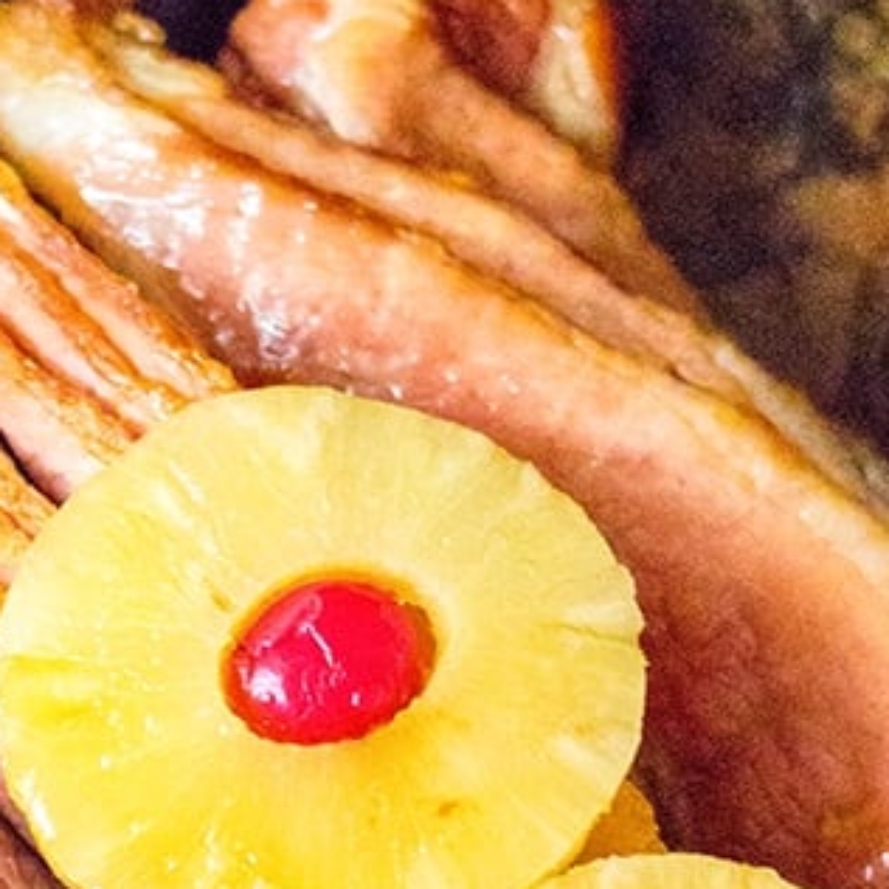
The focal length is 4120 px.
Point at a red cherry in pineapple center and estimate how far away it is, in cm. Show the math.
Pixel: (327, 662)
Edge pixels: (223, 690), (431, 628)
Size in pixels = √((431 - 223)² + (690 - 628)²) = 217 px
Actual size ≈ 2.6 cm
Depth = focal length × actual size / size in pixels = 4120 × 2.6 / 217 = 49.4 cm
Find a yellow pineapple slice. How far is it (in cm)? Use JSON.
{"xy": [277, 707], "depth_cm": 50.5}
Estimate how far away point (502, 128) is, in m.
0.59
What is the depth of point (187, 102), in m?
0.58
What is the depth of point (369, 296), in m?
0.57
